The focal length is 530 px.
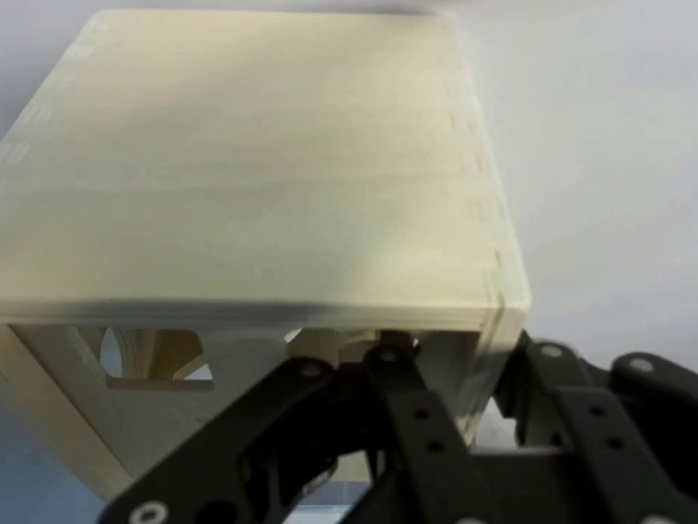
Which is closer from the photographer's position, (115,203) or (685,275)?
(115,203)

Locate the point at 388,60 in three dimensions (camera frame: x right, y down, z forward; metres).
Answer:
(0.013, -0.068, 0.179)

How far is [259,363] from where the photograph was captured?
0.14m

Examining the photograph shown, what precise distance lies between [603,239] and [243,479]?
25.3 cm

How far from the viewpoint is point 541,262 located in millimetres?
308

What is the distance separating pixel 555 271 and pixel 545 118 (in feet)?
0.37

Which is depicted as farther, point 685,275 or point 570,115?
point 685,275

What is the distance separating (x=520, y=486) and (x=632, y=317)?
0.29 meters

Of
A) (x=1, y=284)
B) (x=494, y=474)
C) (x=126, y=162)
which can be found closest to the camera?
(x=494, y=474)

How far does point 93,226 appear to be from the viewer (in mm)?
124

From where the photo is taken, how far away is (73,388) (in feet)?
0.50

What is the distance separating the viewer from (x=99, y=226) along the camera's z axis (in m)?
0.12

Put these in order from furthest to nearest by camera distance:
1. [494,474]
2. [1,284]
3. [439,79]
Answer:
[439,79] → [1,284] → [494,474]

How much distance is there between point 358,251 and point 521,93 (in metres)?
0.14

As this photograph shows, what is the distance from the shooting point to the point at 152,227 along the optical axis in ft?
0.41

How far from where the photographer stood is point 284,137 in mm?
148

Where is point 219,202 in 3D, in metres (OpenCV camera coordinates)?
(-0.032, -0.015, 0.130)

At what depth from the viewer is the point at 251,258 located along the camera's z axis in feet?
0.39

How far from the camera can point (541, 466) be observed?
0.303ft

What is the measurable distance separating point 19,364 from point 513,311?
0.402 feet

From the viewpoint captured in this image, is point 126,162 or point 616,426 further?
point 126,162

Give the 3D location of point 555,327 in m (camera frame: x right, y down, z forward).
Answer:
(0.139, 0.044, 0.360)

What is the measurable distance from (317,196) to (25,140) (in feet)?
0.27
